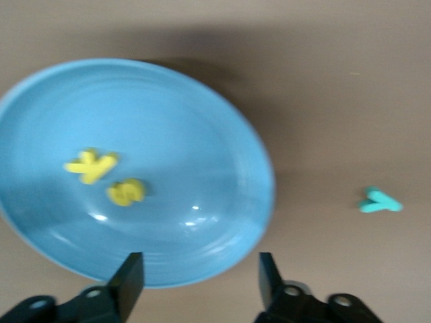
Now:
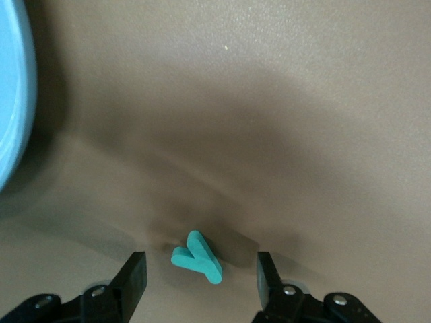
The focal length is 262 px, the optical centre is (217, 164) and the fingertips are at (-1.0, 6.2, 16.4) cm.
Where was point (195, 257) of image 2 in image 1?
[379, 201]
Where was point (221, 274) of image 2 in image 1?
[402, 204]
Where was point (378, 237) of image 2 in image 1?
out of view
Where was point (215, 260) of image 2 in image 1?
[393, 197]
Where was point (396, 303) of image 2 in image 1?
out of view
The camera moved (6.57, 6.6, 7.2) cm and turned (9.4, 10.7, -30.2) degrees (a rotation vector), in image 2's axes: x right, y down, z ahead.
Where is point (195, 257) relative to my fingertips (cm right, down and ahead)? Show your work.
Same point in image 1: (379, 201)
Lens distortion: small
With the camera's turn undone = (379, 201) rotated by (-9.4, -10.7, 30.2) degrees = (278, 303)
Disparity in x = 278 - 195 = 83 px
Pixels from centre = 278 - 217 = 61 px
Depth = (focal length · move right - pixels from centre · move ahead) / disparity = (262 · 6.57 - 61 · 7.2) / 83 = (1721.34 - 439.2) / 83 = 1282.14 / 83 = 15.4 cm
Right of the camera = (x - centre x) · depth / focal length = (195 - 217) · 15.4 / 262 = -1.3 cm
Down from the camera = (y - centre y) · depth / focal length = (257 - 164) · 15.4 / 262 = 5.5 cm
Offset = (right, down, depth) - fingertips = (-1.3, 5.5, 15.4) - (-1.0, 6.2, 16.4) = (-0.3, -0.7, -1.0) cm
Between the fingers? yes
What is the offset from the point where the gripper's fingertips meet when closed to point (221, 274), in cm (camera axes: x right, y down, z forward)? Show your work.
Same point in image 1: (402, 204)
Lens distortion: small
With the camera's turn undone = (402, 204) rotated by (-9.4, -10.7, 30.2) degrees = (295, 316)
Disparity in x = 295 - 221 = 74 px
Pixels from centre = 295 - 217 = 78 px
Depth = (focal length · move right - pixels from centre · move ahead) / disparity = (262 · 6.57 - 78 · 7.2) / 74 = (1721.34 - 561.6) / 74 = 1159.74 / 74 = 15.7 cm
Right of the camera = (x - centre x) · depth / focal length = (221 - 217) · 15.7 / 262 = 0.2 cm
Down from the camera = (y - centre y) · depth / focal length = (274 - 164) · 15.7 / 262 = 6.6 cm
Offset = (right, down, depth) - fingertips = (0.2, 6.6, 15.7) - (-1.0, 6.2, 16.4) = (1.2, 0.4, -0.7) cm
Between the fingers? yes
